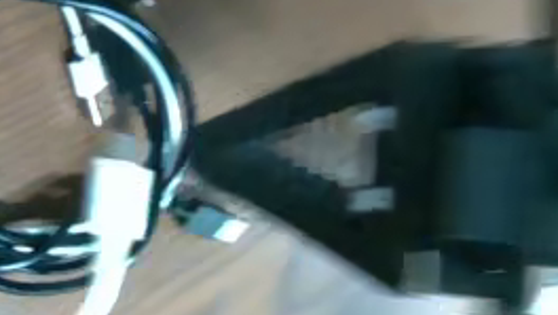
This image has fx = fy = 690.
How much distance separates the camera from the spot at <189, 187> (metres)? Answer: Roughly 0.303 m.
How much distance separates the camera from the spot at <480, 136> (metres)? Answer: Roughly 0.160 m.
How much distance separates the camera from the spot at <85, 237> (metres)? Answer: Roughly 0.243 m.
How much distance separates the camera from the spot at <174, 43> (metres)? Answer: Roughly 0.291 m.
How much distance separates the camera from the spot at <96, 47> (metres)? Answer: Roughly 0.252 m.
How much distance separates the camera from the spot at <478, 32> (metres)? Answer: Roughly 0.545 m.
